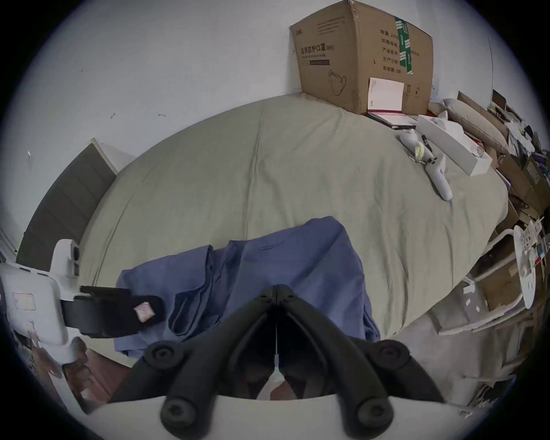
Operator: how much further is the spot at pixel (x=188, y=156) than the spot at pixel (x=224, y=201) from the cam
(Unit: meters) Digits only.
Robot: 0.193
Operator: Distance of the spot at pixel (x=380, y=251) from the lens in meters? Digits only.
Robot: 0.190
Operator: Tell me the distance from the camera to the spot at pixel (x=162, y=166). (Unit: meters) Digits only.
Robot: 0.523
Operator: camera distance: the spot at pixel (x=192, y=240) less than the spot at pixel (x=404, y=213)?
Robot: No
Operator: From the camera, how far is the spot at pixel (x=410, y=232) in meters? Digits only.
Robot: 0.193
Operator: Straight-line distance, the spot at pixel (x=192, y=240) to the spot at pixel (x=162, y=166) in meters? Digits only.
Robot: 0.469
